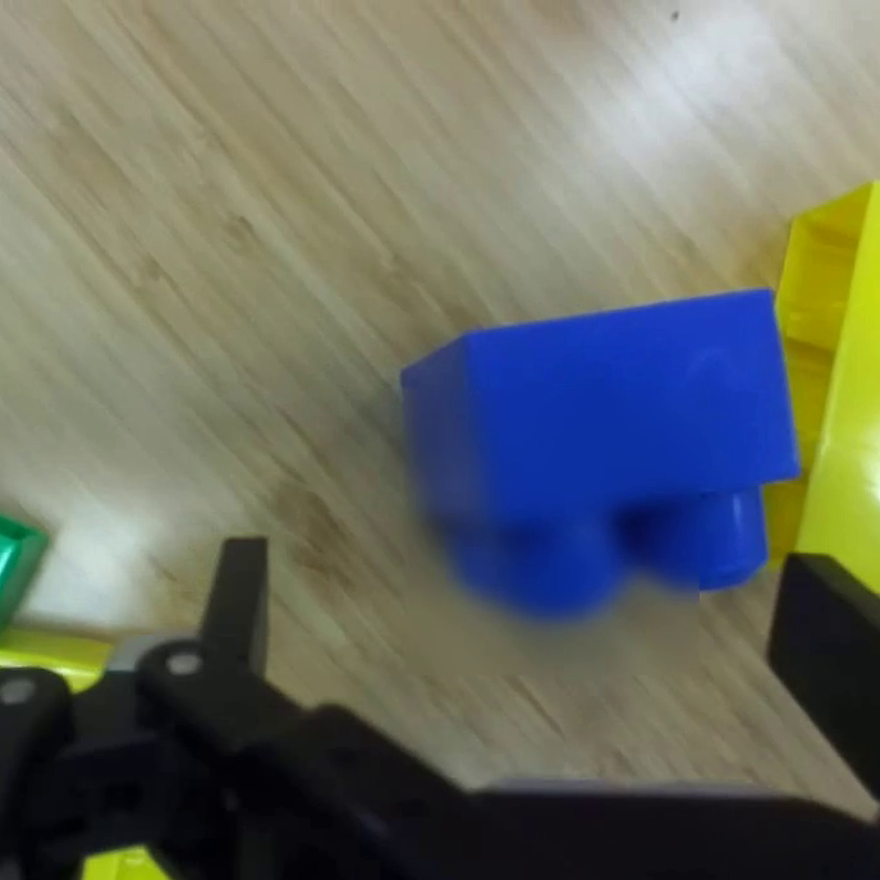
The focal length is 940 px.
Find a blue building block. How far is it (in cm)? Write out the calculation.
Pixel: (600, 420)
Edge pixels: (583, 316), (623, 580)
Size in pixels = sqrt((623 - 583)^2 + (580 - 316)^2) = 267 px
Real size ≈ 5.2 cm
Distance = focal length * real size / size in pixels = 940 * 5.2 / 267 = 18.3 cm
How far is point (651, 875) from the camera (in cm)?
8.5
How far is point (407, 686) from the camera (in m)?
0.23
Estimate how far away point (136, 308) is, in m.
0.22
